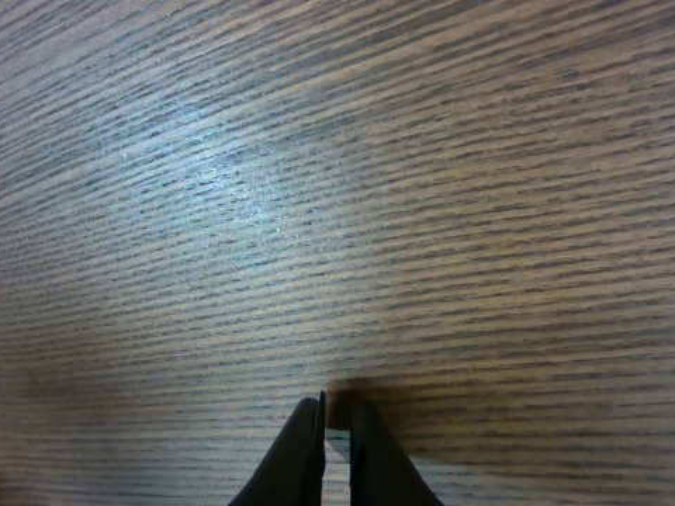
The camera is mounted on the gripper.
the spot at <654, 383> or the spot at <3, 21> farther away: spot at <3, 21>
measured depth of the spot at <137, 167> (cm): 11
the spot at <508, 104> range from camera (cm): 8
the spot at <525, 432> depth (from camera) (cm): 9
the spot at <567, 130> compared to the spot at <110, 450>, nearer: spot at <567, 130>
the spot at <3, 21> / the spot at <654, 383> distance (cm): 16
